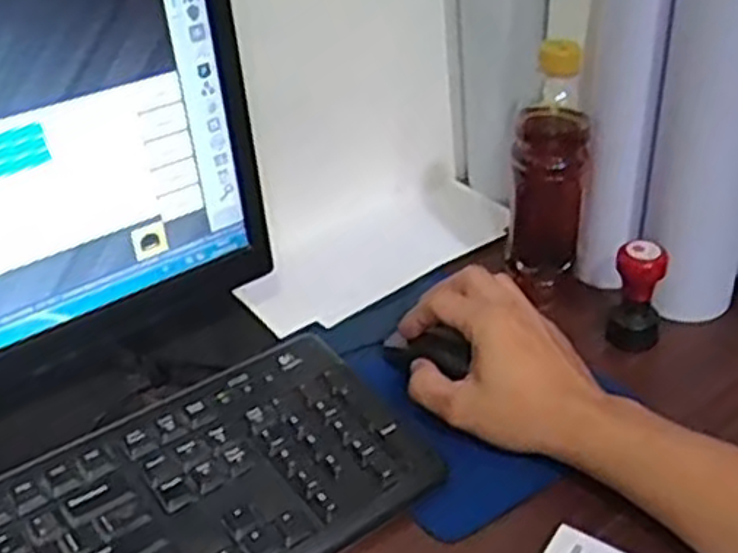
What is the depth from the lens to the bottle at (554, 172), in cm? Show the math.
Opposite edges: (556, 38), (539, 306)
Physical span across the view ≈ 19.7 cm
Span in pixels = √((556 − 539)² + (306 − 38)²) = 269 px
Focal length ≈ 910 px
Depth = focal length × physical span ÷ span in pixels = 910 × 19.7 ÷ 269 = 66.6 cm
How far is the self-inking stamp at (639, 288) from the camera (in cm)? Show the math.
Opposite edges: (645, 240), (629, 352)
Physical span across the view ≈ 8.0 cm
Span in pixels = √((645 − 629)² + (352 − 240)²) = 113 px
Depth = focal length × physical span ÷ span in pixels = 910 × 8.0 ÷ 113 = 64.4 cm
